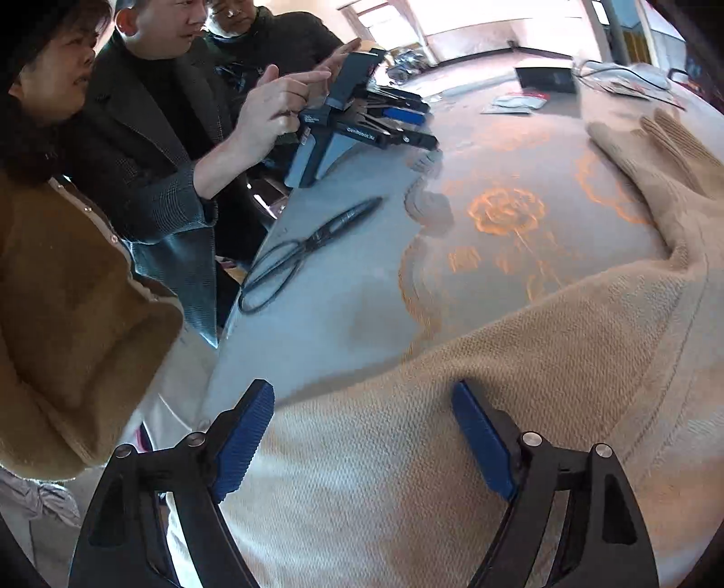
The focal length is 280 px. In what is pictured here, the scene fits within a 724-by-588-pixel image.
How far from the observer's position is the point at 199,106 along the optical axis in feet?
1.232

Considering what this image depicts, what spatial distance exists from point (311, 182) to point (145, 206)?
274mm

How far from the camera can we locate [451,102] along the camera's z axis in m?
0.402

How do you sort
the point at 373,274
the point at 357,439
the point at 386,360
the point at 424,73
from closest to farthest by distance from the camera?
the point at 357,439
the point at 386,360
the point at 373,274
the point at 424,73

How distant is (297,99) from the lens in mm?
240

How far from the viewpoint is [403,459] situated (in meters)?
0.117

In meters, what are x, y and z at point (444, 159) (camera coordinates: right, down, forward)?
(0.095, -0.170, 0.280)

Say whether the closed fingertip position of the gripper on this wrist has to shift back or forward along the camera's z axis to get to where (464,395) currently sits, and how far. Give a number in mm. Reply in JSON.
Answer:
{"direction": "back", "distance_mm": 25}

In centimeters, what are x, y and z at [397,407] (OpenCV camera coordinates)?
(1.8, 5.1, 13.3)

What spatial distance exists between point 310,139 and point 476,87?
1.294ft

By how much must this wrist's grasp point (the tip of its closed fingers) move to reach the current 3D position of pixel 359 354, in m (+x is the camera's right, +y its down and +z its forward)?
(-0.002, -0.003, 0.055)

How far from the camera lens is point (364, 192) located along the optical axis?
0.320m

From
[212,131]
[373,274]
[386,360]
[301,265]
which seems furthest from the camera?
[212,131]

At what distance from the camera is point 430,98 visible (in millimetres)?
466

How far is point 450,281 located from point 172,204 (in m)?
0.400

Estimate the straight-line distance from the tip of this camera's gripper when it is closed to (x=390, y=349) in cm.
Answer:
4.9

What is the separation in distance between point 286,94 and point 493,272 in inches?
10.93

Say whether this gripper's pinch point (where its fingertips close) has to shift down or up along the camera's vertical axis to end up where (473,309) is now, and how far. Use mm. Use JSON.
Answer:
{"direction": "up", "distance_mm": 33}

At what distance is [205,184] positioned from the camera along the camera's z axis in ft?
1.056

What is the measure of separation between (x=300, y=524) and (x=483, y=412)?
124 mm

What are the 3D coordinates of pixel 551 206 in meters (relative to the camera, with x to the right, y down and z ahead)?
(0.147, -0.078, 0.169)

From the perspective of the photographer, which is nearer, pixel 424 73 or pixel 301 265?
pixel 301 265

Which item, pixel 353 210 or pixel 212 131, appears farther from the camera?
pixel 212 131

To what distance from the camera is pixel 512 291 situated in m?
0.152

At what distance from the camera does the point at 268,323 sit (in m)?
0.260

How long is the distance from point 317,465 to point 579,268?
7.74 inches
